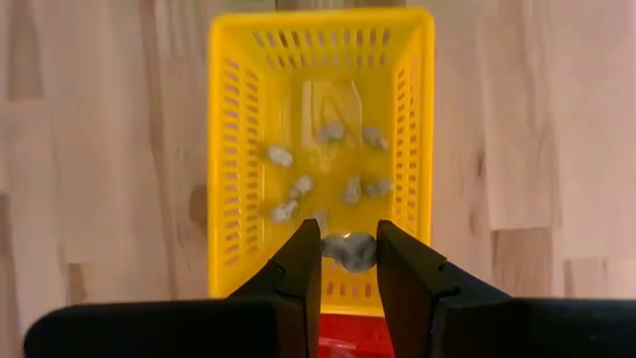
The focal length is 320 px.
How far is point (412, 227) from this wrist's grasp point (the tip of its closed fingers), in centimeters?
6.9

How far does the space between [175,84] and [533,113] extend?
24.1 cm

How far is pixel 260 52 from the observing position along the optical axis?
19.0cm

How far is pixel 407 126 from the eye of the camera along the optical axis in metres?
0.182

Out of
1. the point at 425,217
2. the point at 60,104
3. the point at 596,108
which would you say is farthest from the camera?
the point at 60,104

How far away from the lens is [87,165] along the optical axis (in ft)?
0.775

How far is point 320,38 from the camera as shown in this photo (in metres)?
0.181

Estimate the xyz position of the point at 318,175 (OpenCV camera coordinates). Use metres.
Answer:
(-0.004, -0.002, 0.217)

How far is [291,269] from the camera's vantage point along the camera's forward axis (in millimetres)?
70

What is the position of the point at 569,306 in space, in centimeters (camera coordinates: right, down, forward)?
(2.7, 1.4, 3.5)

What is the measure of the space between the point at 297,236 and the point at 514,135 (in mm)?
178

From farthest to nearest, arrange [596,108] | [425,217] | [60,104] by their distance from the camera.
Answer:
1. [60,104]
2. [596,108]
3. [425,217]

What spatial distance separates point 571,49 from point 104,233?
34.2 cm

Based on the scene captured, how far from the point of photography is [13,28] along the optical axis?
0.238m

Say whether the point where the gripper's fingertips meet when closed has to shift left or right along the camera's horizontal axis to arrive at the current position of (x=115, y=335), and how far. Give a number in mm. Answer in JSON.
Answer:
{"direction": "left", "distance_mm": 34}

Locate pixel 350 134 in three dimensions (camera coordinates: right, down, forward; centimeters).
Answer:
(1.7, -2.9, 21.4)

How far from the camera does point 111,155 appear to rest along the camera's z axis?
9.21 inches

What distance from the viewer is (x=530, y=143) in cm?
20.4

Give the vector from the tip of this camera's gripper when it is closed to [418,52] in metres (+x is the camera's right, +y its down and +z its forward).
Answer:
(0.037, -0.082, 0.053)

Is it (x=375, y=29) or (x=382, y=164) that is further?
(x=382, y=164)

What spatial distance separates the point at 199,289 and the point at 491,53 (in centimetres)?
25.5

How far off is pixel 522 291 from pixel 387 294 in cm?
16.8

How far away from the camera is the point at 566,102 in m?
0.201

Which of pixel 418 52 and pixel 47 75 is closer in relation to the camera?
pixel 418 52

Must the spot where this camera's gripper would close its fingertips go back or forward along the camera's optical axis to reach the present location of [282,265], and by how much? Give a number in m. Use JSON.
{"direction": "back", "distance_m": 0.036}

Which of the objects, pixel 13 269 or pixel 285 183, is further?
pixel 13 269

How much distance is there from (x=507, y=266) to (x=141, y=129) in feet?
0.880
